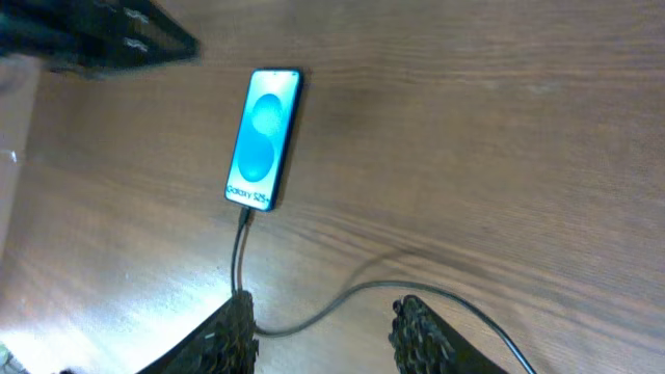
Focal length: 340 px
Q: Does the extended centerline of the gripper come within 5 centimetres of the phone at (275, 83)?
A: nope
Q: Depth of the phone from the viewer? No need to be exact. Answer in a sentence.
A: The camera is 38 centimetres from the phone.
